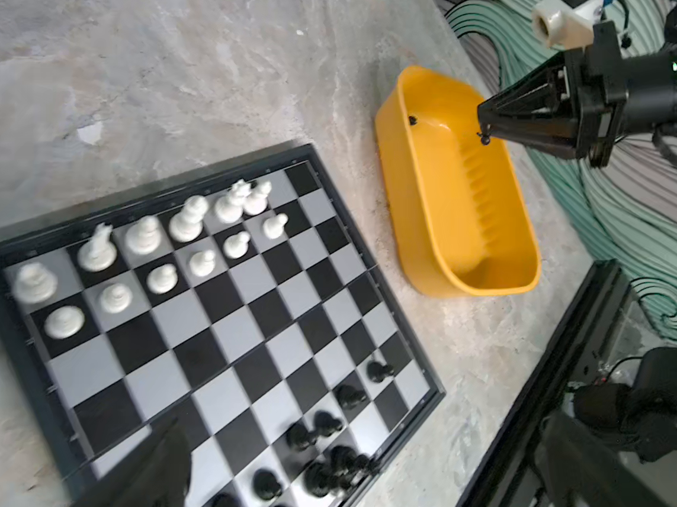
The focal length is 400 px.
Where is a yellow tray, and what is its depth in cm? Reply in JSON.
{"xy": [464, 229], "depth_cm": 48.8}
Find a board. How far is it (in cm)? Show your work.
Pixel: (230, 354)
Edges: (147, 195), (284, 505)
Apparent size = sqrt((284 - 147)**2 + (505 - 195)**2) = 339 px
True size ~ 21.5 cm
Depth = focal length * true size / apparent size = 400 * 21.5 / 339 = 25.4 cm
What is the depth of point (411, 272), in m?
0.397
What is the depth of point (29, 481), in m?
0.213
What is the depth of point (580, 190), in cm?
69.5
